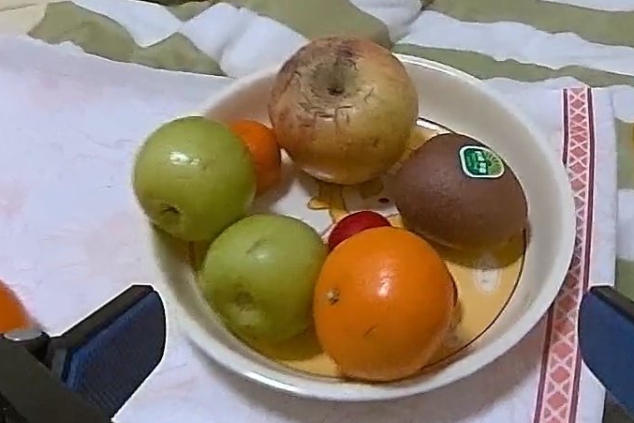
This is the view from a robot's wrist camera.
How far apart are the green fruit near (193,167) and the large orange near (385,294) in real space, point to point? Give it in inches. Approx. 4.0 in
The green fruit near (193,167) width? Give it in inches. Approx. 2.1 in
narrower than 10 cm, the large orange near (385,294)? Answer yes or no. Yes
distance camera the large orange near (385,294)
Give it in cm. Approx. 24.7 cm
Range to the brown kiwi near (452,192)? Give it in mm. Approx. 314 mm
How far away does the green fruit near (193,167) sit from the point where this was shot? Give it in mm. Approx. 291 mm
